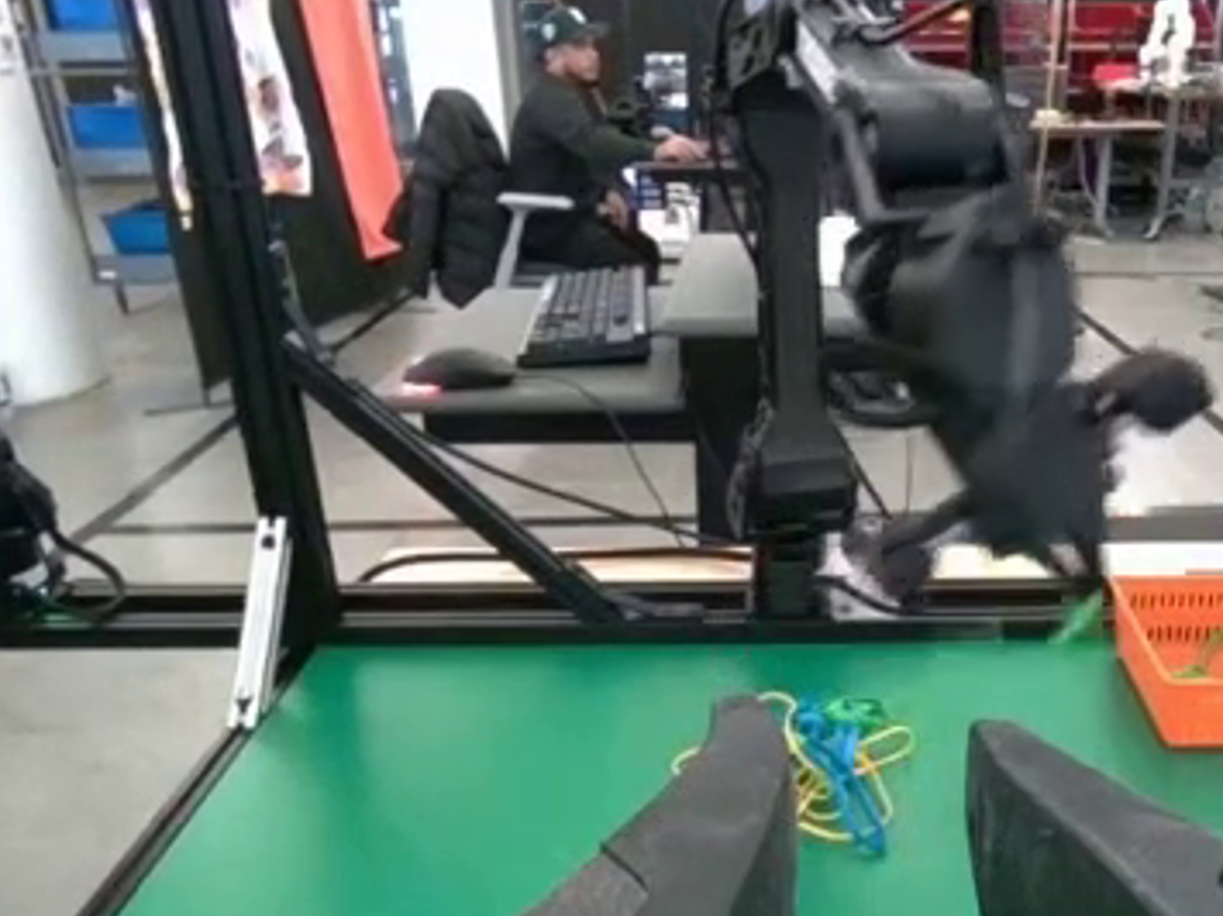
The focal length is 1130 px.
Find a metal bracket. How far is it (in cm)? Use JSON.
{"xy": [270, 538], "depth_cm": 78.1}
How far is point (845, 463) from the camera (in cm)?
77.8
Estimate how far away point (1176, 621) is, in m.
0.812
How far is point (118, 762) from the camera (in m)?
2.201
